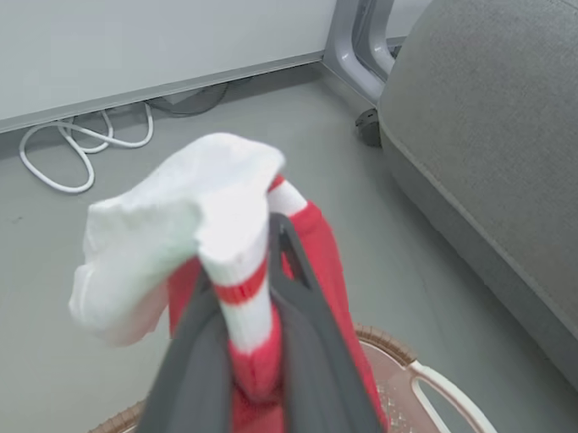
Find the distance between the spot at x=546, y=15 and the camera. Reply in plain English.
Roughly 358 mm from the viewpoint.
Find the distance between the spot at x=123, y=33 and the camera. Reply in plain English.
Roughly 516 mm from the viewpoint.
Find the distance between the spot at x=553, y=74 and the camera. Reply in plain English.
Roughly 352 mm from the viewpoint.
